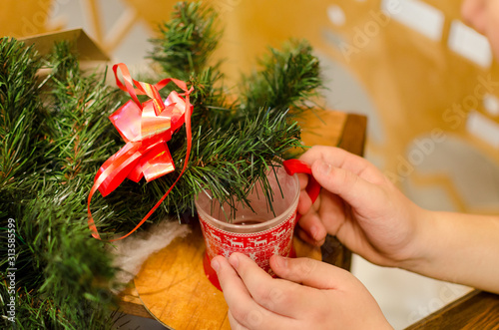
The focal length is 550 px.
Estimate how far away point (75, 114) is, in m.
0.480
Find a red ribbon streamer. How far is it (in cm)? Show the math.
Pixel: (143, 139)
Edges: (99, 238), (167, 79)
Apparent size = √((167 - 99)² + (238 - 79)²) = 173 px
Real size ≈ 13.8 cm
Depth = focal length · real size / apparent size = 550 · 13.8 / 173 = 43.9 cm
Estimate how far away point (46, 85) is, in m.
0.500
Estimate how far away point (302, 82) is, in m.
0.544
